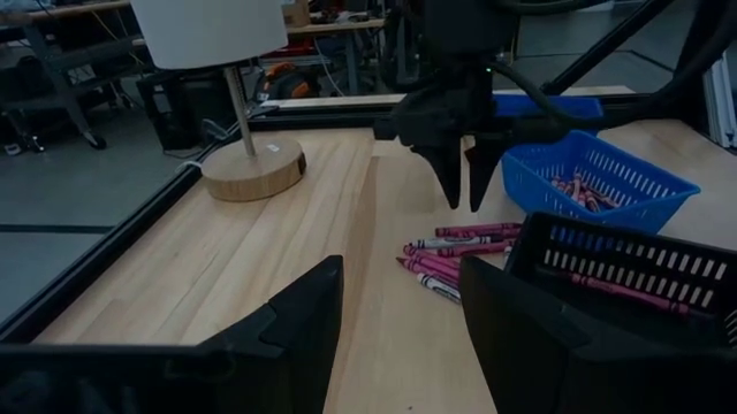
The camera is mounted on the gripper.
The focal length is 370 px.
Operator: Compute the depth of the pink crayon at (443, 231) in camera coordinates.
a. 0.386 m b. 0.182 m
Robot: a
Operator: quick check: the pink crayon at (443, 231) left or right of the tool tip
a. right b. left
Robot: a
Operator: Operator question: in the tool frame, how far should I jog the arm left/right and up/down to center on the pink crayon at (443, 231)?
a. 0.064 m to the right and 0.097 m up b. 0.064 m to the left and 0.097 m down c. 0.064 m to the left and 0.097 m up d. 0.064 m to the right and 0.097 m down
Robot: d
